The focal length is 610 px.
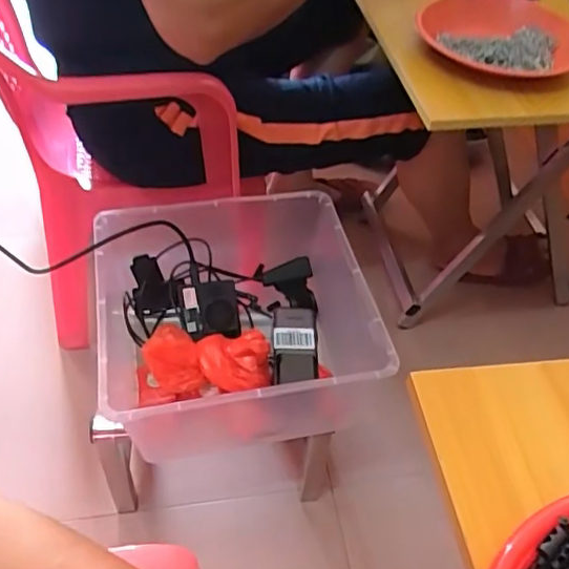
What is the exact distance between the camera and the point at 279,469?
904 millimetres

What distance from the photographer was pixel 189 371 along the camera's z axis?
27.97 inches

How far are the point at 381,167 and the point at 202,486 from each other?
2.674 ft

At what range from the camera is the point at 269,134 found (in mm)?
818

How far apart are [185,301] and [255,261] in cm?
13.4

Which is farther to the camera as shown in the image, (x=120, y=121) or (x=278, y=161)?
(x=278, y=161)

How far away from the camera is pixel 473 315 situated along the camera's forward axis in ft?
3.948

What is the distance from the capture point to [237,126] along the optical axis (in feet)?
2.610

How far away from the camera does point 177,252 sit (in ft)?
2.611

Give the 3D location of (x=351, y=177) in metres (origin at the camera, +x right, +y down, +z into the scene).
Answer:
(0.151, -0.241, 1.385)

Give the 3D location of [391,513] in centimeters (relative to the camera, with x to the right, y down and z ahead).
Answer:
(15.2, 32.6, 86.3)

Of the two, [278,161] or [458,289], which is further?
[458,289]

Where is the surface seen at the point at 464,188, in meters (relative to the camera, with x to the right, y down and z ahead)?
(0.315, -0.168, 1.062)

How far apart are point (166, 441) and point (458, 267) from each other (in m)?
0.592

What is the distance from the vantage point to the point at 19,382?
1.138m

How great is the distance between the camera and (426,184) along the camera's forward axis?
1026 mm

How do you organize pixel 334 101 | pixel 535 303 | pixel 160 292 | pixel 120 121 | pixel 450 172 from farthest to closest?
pixel 535 303 → pixel 450 172 → pixel 334 101 → pixel 160 292 → pixel 120 121

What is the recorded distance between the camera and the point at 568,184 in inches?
52.88

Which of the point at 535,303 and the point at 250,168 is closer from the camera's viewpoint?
the point at 250,168

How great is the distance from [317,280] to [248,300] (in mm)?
103

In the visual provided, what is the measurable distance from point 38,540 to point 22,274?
0.930 m

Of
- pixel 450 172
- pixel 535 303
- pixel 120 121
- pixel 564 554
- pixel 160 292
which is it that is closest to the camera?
pixel 564 554

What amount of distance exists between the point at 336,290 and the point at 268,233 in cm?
12.6
